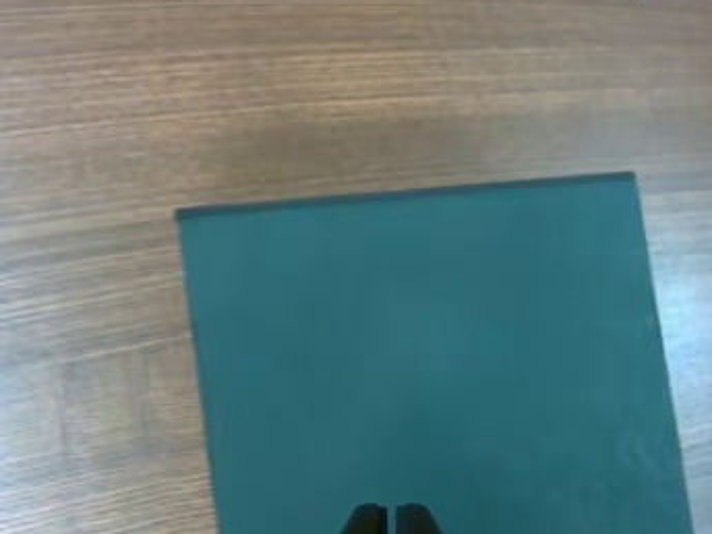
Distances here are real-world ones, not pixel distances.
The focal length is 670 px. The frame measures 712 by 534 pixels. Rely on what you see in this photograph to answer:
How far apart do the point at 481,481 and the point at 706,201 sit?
25.2 centimetres

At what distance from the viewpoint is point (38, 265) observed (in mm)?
322

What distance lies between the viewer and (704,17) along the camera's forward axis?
424 millimetres

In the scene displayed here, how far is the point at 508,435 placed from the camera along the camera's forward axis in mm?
272

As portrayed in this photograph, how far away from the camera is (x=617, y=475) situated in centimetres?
28.0

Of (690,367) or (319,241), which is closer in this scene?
(319,241)

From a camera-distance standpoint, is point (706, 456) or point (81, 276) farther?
point (706, 456)

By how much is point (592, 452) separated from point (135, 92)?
0.275 meters

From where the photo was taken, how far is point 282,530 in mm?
249

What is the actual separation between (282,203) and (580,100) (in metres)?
0.220

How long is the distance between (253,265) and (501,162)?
180 millimetres

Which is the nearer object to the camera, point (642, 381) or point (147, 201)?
point (642, 381)

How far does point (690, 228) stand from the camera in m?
0.400

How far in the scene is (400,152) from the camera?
367 mm

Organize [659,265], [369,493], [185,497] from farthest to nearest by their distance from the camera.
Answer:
1. [659,265]
2. [185,497]
3. [369,493]

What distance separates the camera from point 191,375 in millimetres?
328

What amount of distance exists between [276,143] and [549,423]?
0.636 feet

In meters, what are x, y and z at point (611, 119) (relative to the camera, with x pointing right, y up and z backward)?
(0.154, 0.089, -0.399)

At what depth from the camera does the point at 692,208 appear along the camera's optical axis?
0.402 metres

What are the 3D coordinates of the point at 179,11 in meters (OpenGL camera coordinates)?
(-0.089, 0.130, -0.353)

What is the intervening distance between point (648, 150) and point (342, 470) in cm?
27.8

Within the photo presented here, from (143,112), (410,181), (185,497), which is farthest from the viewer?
(410,181)

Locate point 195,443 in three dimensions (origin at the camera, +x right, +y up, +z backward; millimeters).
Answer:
(-76, -85, -324)
